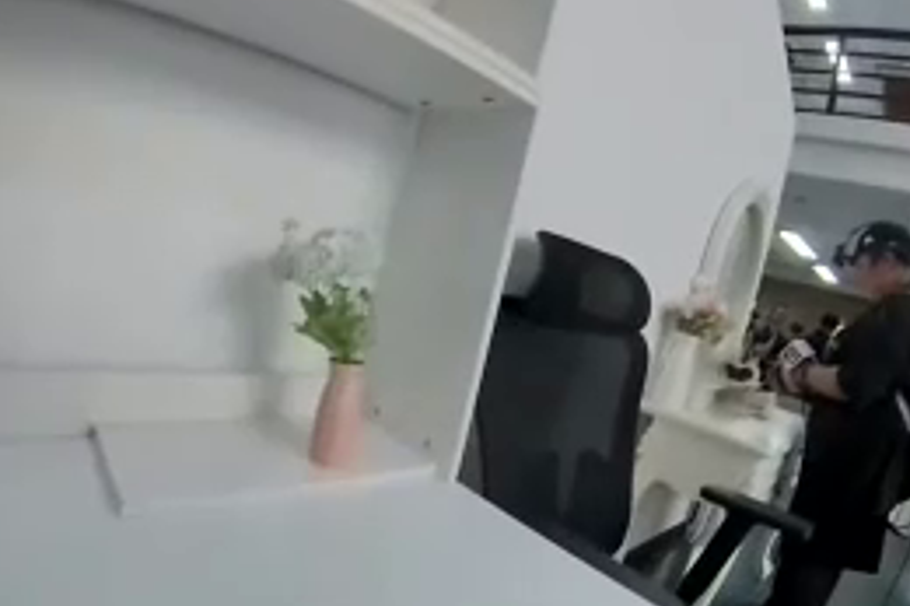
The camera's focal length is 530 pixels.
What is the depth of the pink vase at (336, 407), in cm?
66.1
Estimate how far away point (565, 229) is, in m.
1.118
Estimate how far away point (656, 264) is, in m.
1.484
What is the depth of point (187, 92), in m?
0.533
